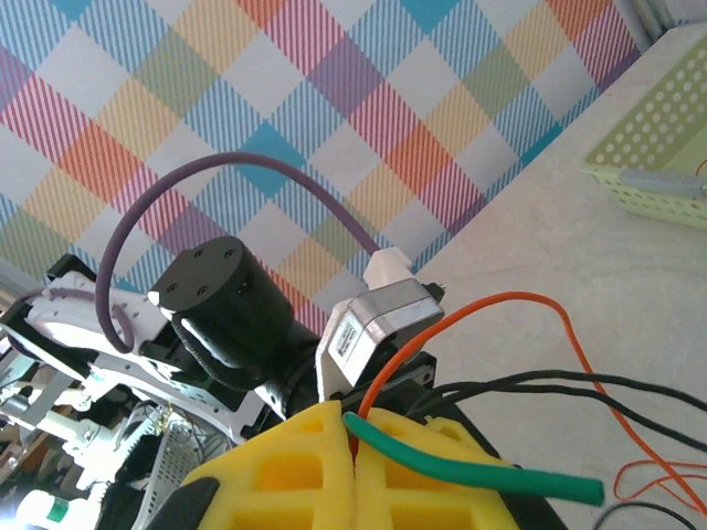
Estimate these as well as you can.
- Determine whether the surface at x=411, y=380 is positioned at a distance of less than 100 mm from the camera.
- No
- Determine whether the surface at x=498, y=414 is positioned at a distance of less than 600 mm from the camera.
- Yes
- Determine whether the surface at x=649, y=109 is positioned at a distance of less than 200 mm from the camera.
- No
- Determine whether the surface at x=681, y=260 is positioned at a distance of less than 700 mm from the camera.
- Yes
